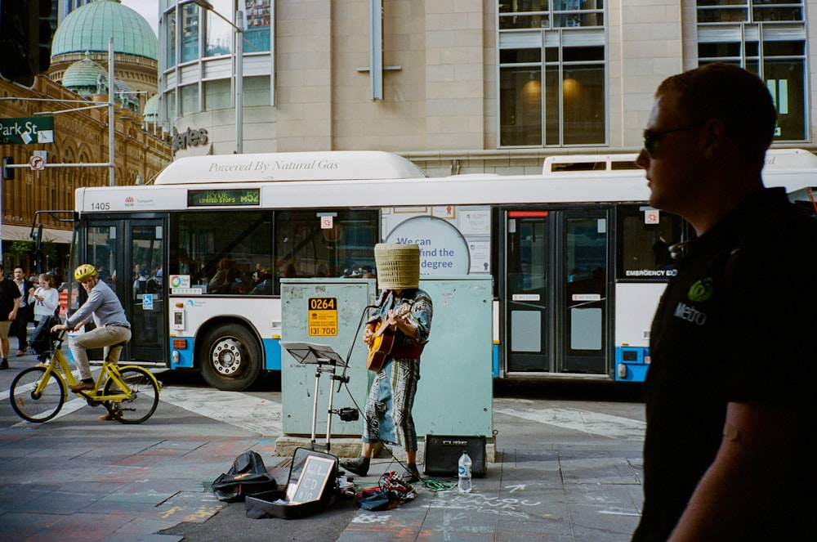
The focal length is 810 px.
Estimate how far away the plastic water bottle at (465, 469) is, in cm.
656.2
